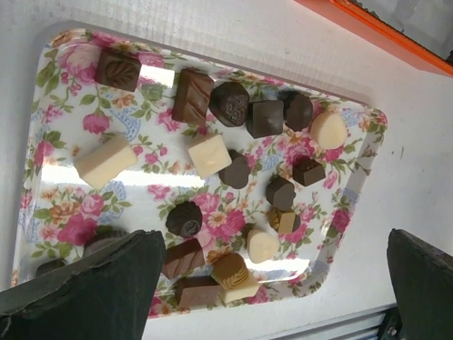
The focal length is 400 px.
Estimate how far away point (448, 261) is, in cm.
10.5
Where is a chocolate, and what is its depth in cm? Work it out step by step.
Pixel: (230, 103)
Endpoints: (225, 125), (233, 82)
Apparent size = sqrt((233 - 225)^2 + (125 - 82)^2) = 44 px
Actual size ≈ 3.1 cm
Depth = focal length * actual size / apparent size = 400 * 3.1 / 44 = 28.2 cm
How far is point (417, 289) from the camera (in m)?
0.115
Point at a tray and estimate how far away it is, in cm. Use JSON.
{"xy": [65, 44], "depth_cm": 22.0}
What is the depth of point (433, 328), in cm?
10.4
